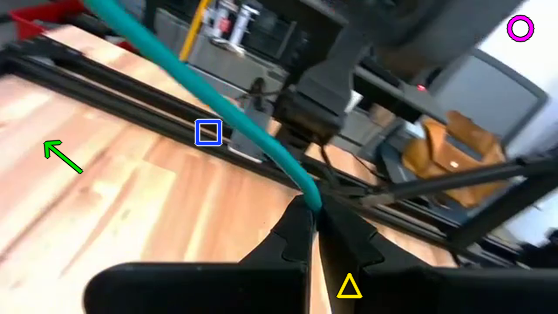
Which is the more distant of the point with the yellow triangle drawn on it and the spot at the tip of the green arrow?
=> the spot at the tip of the green arrow
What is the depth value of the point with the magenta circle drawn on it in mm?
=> 2119 mm
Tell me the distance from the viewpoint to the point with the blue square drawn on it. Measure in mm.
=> 436 mm
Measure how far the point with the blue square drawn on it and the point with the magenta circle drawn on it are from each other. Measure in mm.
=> 2728 mm
